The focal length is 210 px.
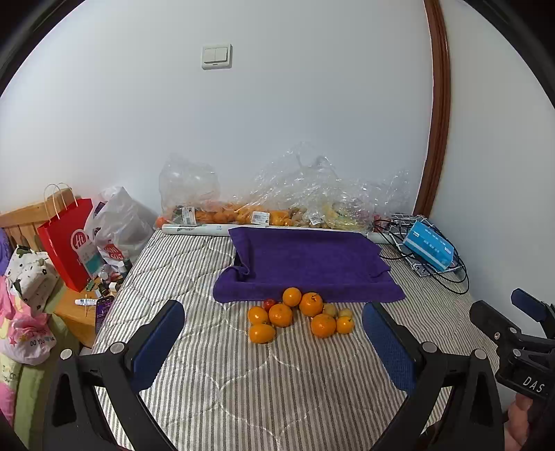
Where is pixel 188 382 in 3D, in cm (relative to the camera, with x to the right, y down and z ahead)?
(-12.2, 20.4, 23.9)

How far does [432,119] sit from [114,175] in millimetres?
1199

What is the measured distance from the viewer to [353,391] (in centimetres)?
23.9

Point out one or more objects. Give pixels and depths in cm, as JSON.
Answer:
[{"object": "striped mattress", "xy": [243, 382], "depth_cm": 25.3}, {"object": "purple towel", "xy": [309, 264], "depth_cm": 48.6}]

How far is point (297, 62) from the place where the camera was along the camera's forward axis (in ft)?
1.51

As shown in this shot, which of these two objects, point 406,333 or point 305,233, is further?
point 305,233

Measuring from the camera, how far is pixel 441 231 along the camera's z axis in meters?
0.63

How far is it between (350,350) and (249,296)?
0.20 metres

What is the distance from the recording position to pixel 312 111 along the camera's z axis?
54.8 centimetres

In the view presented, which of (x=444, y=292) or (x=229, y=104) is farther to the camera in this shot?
(x=229, y=104)

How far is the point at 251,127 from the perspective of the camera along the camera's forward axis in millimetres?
565

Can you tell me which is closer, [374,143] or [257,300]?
[257,300]

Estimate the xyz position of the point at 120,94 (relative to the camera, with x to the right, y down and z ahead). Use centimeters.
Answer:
(-50.1, -48.1, 43.4)

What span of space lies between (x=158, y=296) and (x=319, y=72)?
72.4 centimetres

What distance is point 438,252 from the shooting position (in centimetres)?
45.4

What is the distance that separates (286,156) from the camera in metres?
0.55

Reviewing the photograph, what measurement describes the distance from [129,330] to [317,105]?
2.395 ft

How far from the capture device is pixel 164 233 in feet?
1.85
